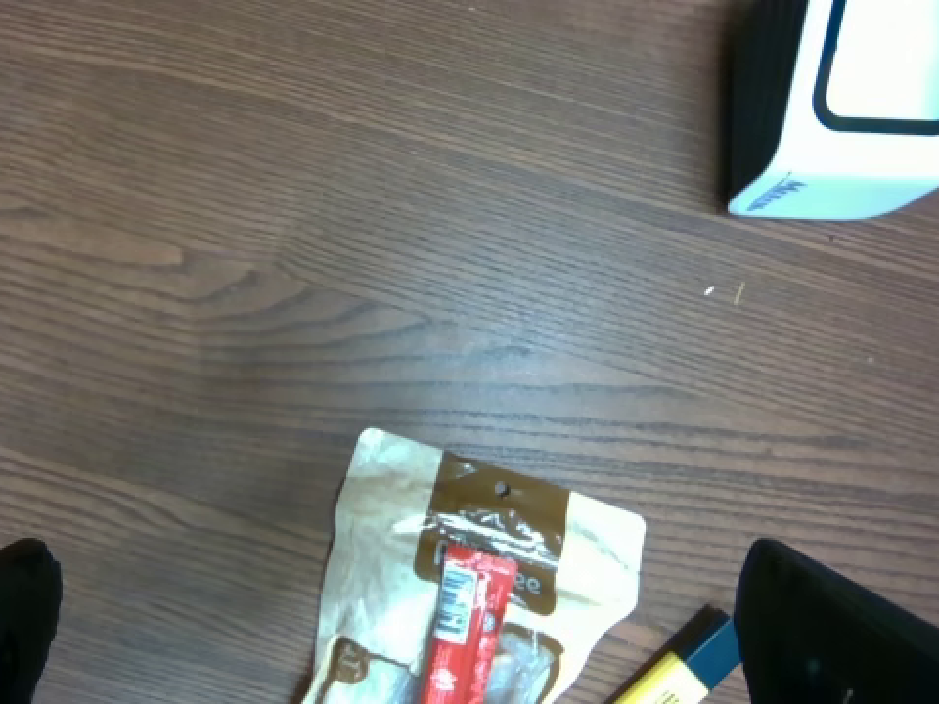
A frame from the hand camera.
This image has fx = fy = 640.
what move, relative to the hand itself, reaches the highlighter
Give it in inches. Just the number. Count right and up and forward as positive. (+5.9, -8.1, +5.6)
gap between jaw tips and the snack bag near column 427, row 499? Give it in inches. Just the number. 8.9
